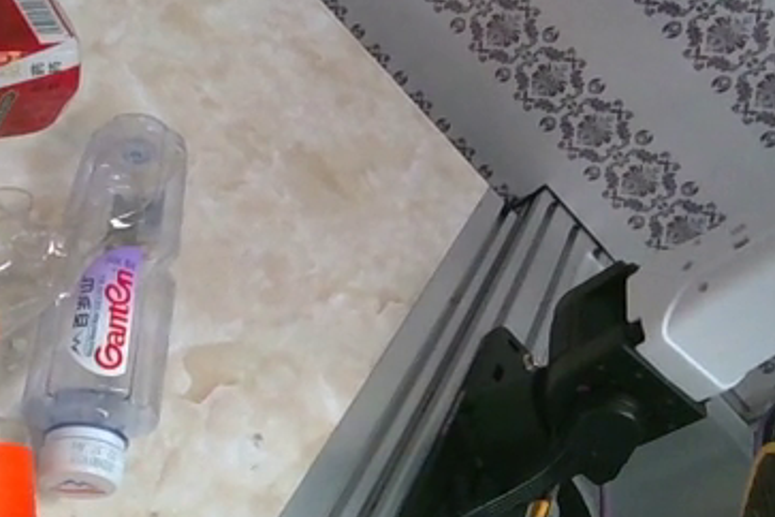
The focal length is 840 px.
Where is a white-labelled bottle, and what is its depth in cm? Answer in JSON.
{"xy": [95, 383], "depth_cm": 32.6}
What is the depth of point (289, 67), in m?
0.626
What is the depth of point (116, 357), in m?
0.334
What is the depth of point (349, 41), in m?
0.702
